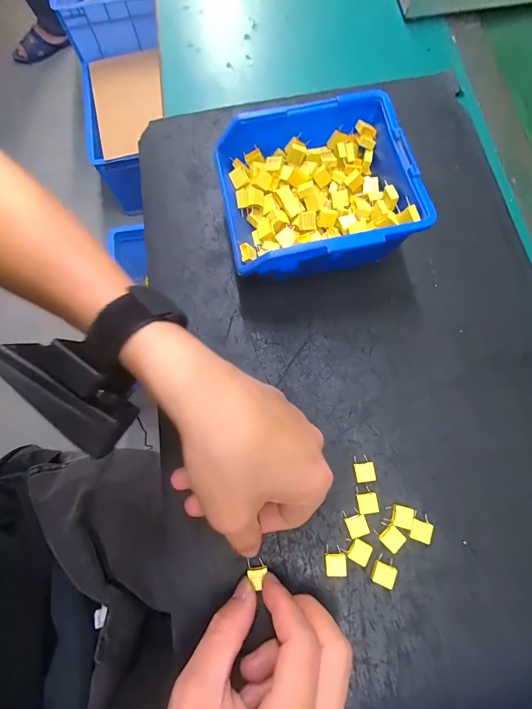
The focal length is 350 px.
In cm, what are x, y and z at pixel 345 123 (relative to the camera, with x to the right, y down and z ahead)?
(6.1, -17.8, 27.0)

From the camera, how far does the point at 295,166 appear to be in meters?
0.278

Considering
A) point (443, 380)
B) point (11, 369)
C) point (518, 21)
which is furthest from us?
point (518, 21)

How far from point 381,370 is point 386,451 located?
0.197 feet

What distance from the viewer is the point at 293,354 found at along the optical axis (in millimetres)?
272

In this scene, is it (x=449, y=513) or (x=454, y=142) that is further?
(x=454, y=142)

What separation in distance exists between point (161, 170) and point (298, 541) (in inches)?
13.41

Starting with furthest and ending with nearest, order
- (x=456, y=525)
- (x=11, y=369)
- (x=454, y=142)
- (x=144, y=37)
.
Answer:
(x=144, y=37)
(x=454, y=142)
(x=456, y=525)
(x=11, y=369)

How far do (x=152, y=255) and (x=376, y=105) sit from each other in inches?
8.17

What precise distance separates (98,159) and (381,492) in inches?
42.44

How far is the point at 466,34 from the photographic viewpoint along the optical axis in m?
0.384

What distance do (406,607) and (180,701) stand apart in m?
0.142

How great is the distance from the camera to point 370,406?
261 mm

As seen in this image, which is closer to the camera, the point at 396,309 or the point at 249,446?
the point at 249,446

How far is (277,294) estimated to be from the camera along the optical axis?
28.6cm

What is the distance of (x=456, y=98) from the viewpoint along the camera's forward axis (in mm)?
336

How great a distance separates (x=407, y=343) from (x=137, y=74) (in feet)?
3.919

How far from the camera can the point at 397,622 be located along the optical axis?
0.223 metres

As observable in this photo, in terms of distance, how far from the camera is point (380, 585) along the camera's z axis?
22.6 centimetres

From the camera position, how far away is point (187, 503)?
8.64 inches

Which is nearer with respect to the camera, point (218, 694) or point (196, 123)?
point (218, 694)

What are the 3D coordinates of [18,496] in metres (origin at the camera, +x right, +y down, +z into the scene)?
(-0.286, 0.164, 0.405)

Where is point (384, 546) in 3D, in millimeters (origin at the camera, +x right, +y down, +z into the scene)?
(78, 127, 232)
